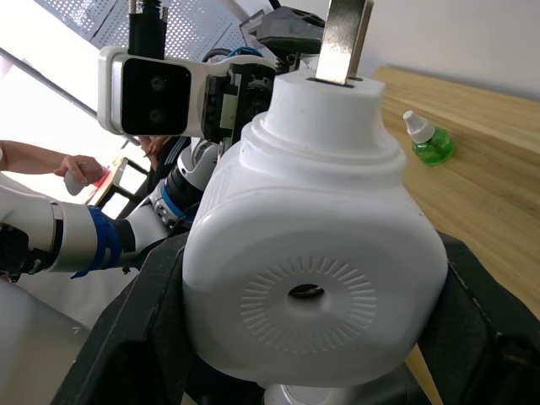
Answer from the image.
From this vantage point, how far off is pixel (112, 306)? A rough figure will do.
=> 63 millimeters.
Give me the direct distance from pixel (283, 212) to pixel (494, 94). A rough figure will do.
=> 503 millimeters.
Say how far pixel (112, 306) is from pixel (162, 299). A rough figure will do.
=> 9 millimeters.
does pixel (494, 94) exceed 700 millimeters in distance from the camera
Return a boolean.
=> False
